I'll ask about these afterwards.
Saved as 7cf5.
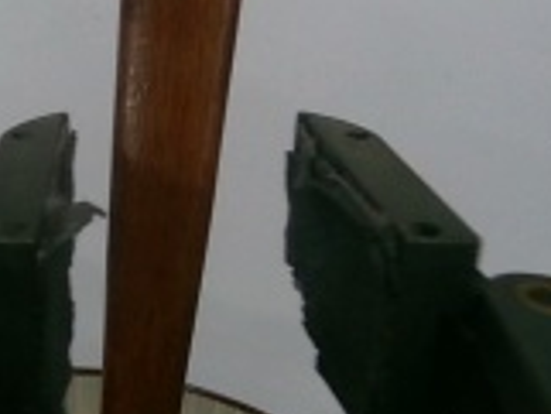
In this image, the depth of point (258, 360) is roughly 189 millimetres.
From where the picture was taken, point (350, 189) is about 88 millimetres away.
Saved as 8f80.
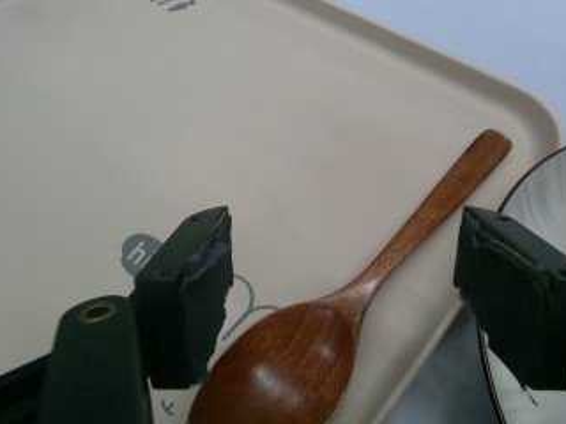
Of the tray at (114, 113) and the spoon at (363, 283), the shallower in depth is the spoon.
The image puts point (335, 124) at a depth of 203 millimetres.
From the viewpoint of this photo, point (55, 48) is 264 millimetres away.
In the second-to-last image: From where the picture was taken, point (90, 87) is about 206 millimetres away.
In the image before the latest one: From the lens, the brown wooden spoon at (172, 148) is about 80 millimetres away.
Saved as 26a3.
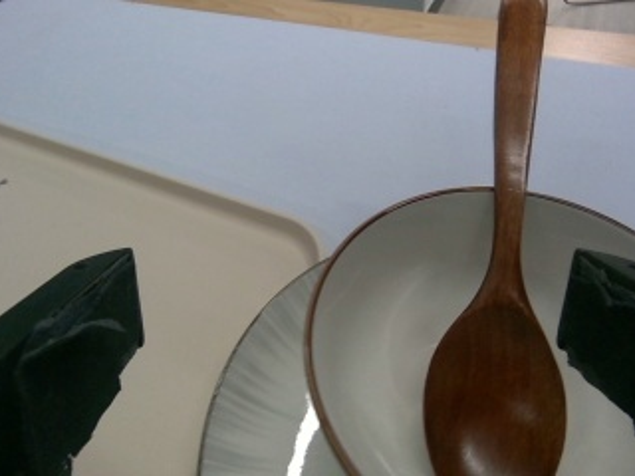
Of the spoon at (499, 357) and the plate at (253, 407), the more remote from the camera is the plate.
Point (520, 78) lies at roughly 156 millimetres from the camera.
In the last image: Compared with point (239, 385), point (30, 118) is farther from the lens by 190 millimetres.
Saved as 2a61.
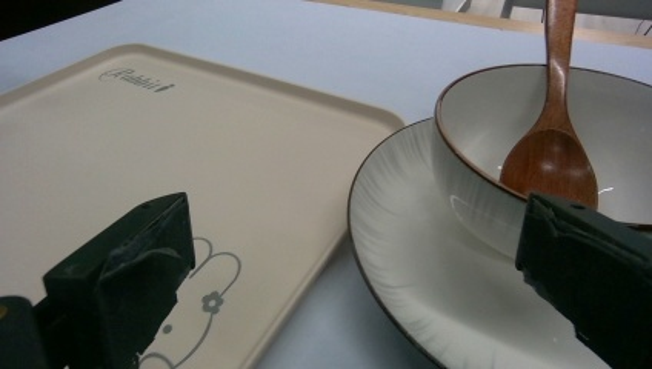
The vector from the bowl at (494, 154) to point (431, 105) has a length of 114 millimetres.
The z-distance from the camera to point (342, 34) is 413 millimetres.
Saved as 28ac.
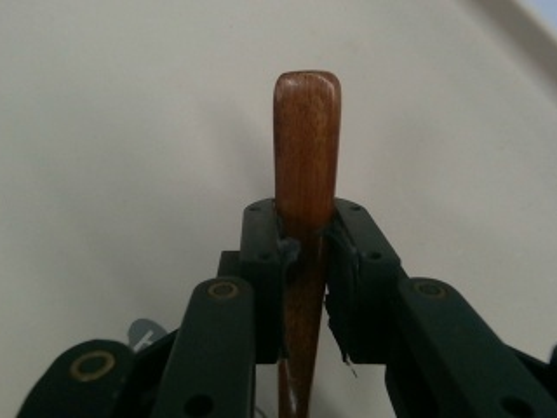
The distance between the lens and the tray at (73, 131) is 157 millimetres.
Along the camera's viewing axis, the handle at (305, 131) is 84 millimetres out.
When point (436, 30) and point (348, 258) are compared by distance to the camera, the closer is point (348, 258).
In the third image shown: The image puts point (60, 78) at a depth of 397 millimetres.
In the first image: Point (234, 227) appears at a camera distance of 200 millimetres.
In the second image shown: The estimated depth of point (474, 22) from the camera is 235 millimetres.
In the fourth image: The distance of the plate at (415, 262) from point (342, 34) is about 329 millimetres.
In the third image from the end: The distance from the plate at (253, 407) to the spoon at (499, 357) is 92 millimetres.
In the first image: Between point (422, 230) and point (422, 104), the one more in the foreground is point (422, 230).
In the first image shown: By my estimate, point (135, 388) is 81 millimetres from the camera.
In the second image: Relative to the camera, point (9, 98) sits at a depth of 244 millimetres.
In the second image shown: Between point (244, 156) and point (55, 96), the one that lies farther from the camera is point (55, 96).
